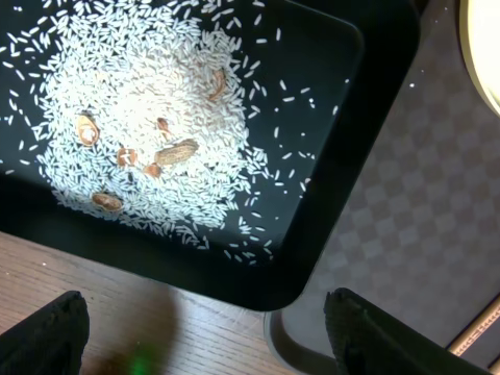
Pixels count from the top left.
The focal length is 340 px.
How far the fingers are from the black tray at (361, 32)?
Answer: 18.3 centimetres
